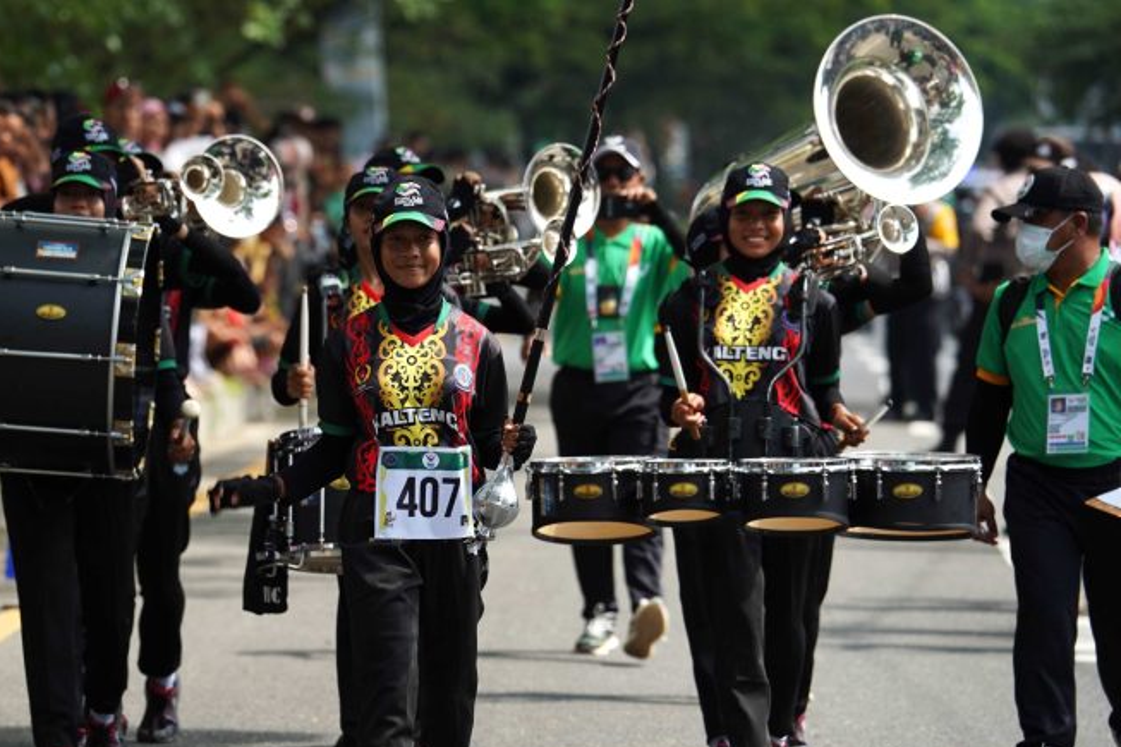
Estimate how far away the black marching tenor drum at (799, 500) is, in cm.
1781.2
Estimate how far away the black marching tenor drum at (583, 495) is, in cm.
1776.6
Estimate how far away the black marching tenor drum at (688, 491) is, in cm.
1775.0
